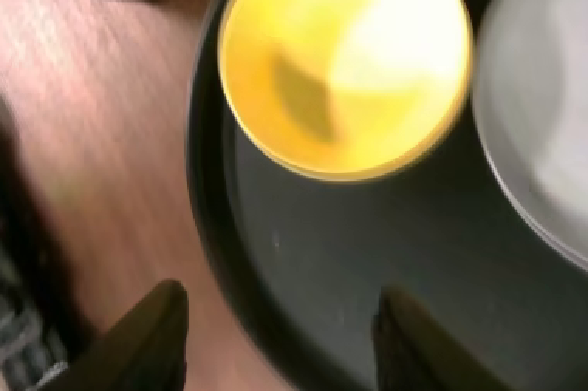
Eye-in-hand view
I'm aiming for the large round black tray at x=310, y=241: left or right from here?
Right
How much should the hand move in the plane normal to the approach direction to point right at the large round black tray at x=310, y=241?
Right 1.8 centimetres; down 11.3 centimetres
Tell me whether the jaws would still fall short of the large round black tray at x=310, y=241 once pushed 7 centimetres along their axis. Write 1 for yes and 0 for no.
1
